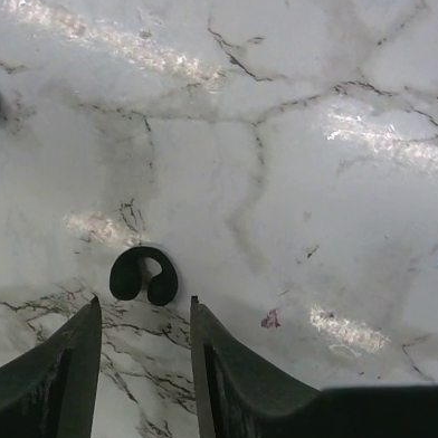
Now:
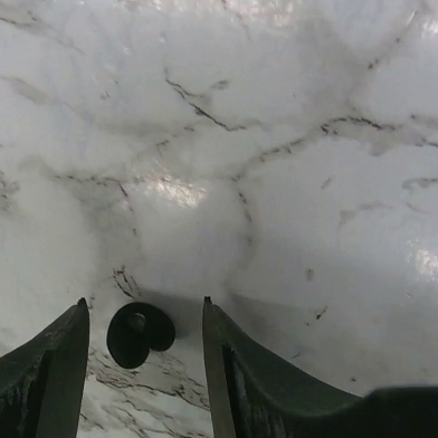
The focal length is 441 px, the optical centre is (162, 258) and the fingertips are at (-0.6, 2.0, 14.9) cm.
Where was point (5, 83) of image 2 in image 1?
[44, 7]
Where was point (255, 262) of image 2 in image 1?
[261, 201]
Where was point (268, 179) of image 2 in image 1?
[284, 127]
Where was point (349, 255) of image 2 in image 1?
[342, 199]
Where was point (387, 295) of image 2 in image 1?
[368, 237]
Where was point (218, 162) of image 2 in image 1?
[242, 107]
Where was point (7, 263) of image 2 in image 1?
[3, 190]
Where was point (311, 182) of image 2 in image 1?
[319, 133]
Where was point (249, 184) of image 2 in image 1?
[267, 130]
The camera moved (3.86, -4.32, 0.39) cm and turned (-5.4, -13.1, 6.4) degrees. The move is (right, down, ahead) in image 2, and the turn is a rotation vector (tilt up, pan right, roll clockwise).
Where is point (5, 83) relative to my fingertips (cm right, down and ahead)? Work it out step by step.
In image 1: (44, 7)
Lens distortion: small
Corrected for the turn = (44, 7) rotated by (5.4, 13.1, -6.4) degrees = (114, -29)
Parallax in y = -29 - 83 = -112 px
Pixels from centre = -29 - 258 = -287 px
Depth = (focal length * move down - pixels from centre * move ahead) / parallax = (441 * (-4.32) - (-287) * 0.39) / (-112) = (-1905.12 - (-111.93)) / (-112) = -1793.19 / (-112) = 16.0 cm
Right of the camera = (x - centre x) * depth / focal length = (5 - 162) * 16.0 / 441 = -5.7 cm
Down from the camera = (y - centre y) * depth / focal length = (83 - 258) * 16.0 / 441 = -6.3 cm
Offset = (right, down, depth) - fingertips = (-5.7, -6.3, 16.0) - (-0.6, 2.0, 14.9) = (-5.1, -8.3, 1.1) cm
If I closed now, would that point be between the fingertips? no
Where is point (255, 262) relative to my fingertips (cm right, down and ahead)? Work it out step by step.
In image 1: (261, 201)
Lens distortion: small
Corrected for the turn = (261, 201) rotated by (5.4, 13.1, -6.4) degrees = (367, 134)
Parallax in y = 134 - 262 = -128 px
Pixels from centre = 134 - 258 = -124 px
Depth = (focal length * move down - pixels from centre * move ahead) / parallax = (441 * (-4.32) - (-124) * 0.39) / (-128) = (-1905.12 - (-48.36)) / (-128) = -1856.76 / (-128) = 14.5 cm
Right of the camera = (x - centre x) * depth / focal length = (255 - 162) * 14.5 / 441 = 3.1 cm
Down from the camera = (y - centre y) * depth / focal length = (262 - 258) * 14.5 / 441 = 0.1 cm
Offset = (right, down, depth) - fingertips = (3.1, 0.1, 14.5) - (-0.6, 2.0, 14.9) = (3.7, -1.9, -0.4) cm
If I closed now, would that point be between the fingertips? maybe
